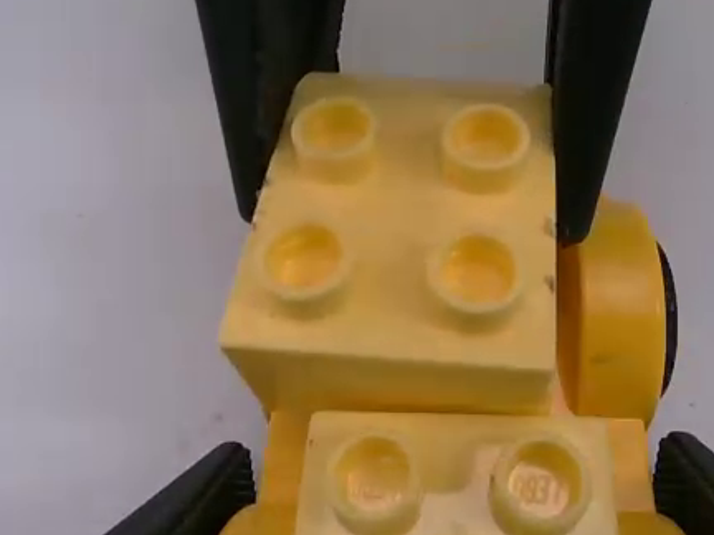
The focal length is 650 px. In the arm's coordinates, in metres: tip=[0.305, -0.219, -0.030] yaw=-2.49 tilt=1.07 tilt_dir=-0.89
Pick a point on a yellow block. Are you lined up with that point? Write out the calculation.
Yellow block: pixel (461, 502)
Spot straight below the gripper: (453, 476)
Gap right in the image ≈ 0.002 m
Gap up in the image ≈ -0.010 m
Image right, in the arm's axes = (cos(yaw), sin(yaw)) = (cos(-2.49), sin(-2.49)) = (-0.795, -0.606)
Image up, in the arm's axes = (-sin(yaw), cos(yaw)) = (0.606, -0.795)
Move = gap right × image right + gap up × image up = 0.002 × (-0.795, -0.606) + (-0.010) × (0.606, -0.795) = (-0.008, 0.007) m
Target = tip + move = (0.305, -0.219) + (-0.008, 0.007) = (0.297, -0.212) m
Distance to move = √((-0.008)² + 0.007²) = 0.011 m
Lined up (within 0.02 m)? 0.011 < 0.02, so yes
